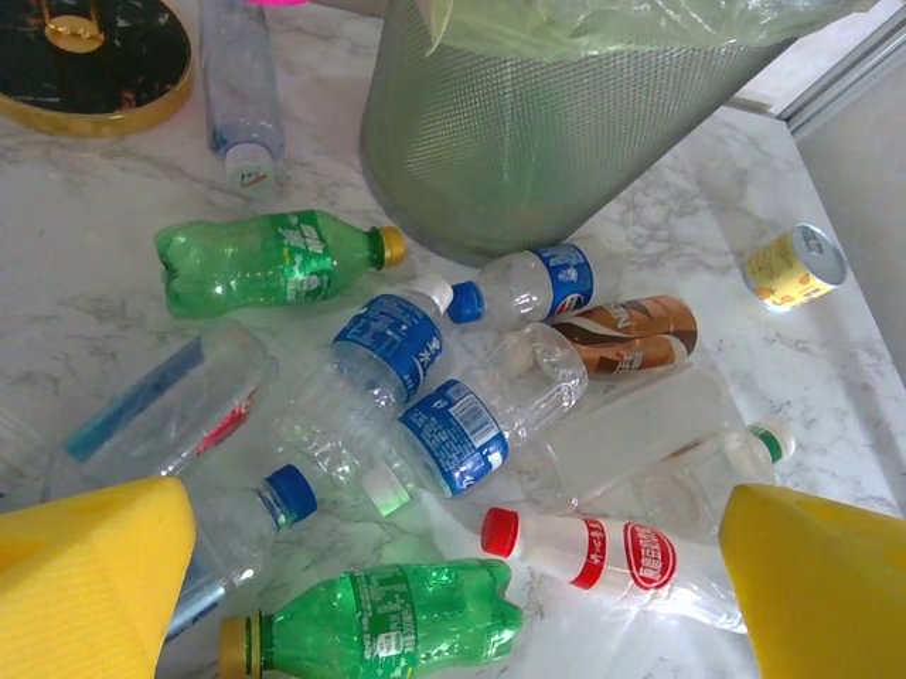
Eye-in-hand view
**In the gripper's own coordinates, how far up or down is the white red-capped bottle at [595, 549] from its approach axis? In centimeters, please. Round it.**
down 22 cm

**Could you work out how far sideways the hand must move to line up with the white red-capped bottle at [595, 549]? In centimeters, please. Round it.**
right 9 cm

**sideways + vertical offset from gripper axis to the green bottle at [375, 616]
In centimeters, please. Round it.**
left 4 cm, then down 19 cm

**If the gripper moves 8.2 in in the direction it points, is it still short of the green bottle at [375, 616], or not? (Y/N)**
N

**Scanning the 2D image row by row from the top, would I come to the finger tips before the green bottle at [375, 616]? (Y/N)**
Y

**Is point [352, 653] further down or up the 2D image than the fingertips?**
down

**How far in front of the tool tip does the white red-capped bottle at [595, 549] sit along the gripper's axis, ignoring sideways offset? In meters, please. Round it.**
roughly 0.18 m

